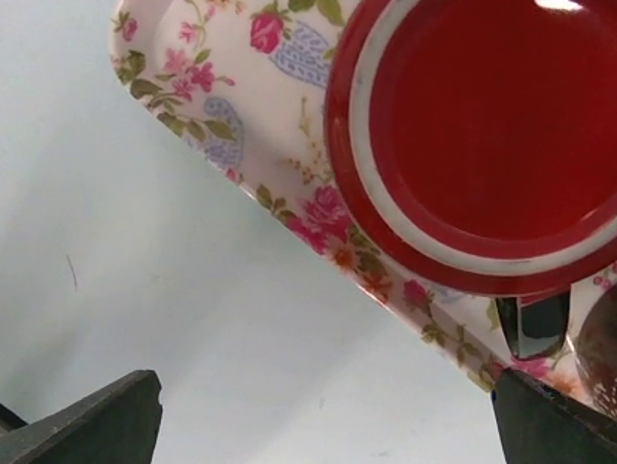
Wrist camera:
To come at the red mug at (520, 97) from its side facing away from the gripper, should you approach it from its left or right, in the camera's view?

right

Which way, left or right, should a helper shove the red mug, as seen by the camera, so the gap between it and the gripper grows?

right

